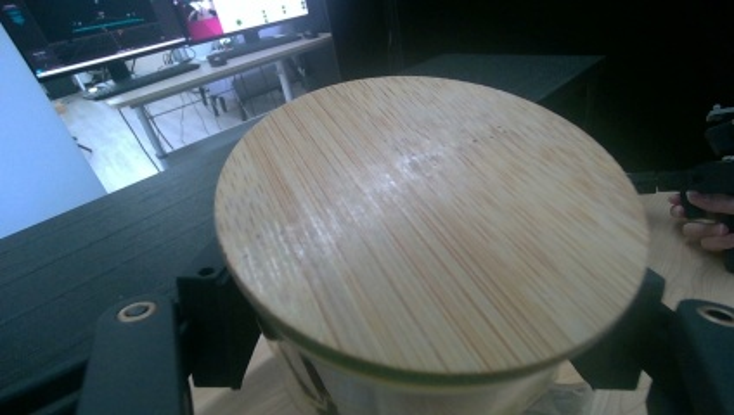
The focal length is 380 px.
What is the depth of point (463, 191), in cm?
7.9
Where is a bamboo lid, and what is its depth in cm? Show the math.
Position in the image: (431, 227)
Endpoints: (218, 231), (646, 231)
Size in pixels = 646 - 218 = 428 px
True size ≈ 8.2 cm
Distance = focal length · true size / size in pixels = 380 · 8.2 / 428 = 7.3 cm
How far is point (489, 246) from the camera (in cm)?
6.9
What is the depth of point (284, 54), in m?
1.62
